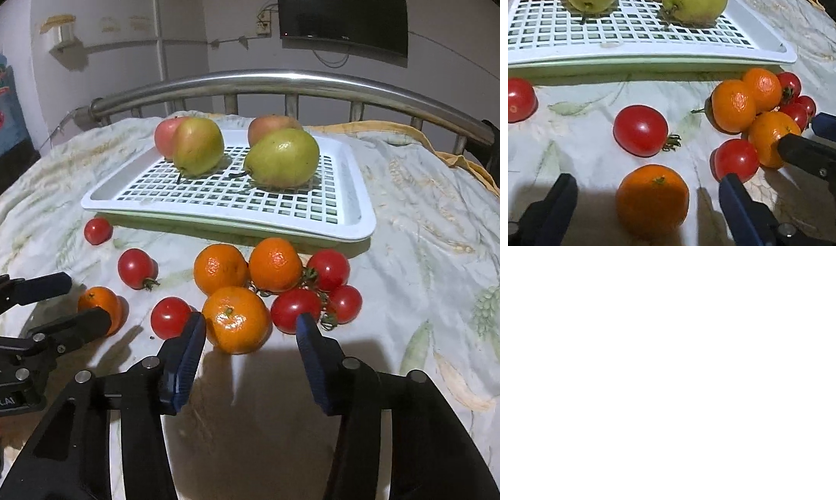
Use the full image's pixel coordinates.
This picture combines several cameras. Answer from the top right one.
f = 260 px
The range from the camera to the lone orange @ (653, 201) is 115 mm.
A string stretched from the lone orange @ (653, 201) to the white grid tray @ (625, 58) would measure 100 mm.
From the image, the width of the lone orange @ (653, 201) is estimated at 36 mm.
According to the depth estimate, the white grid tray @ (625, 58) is 175 mm from the camera.
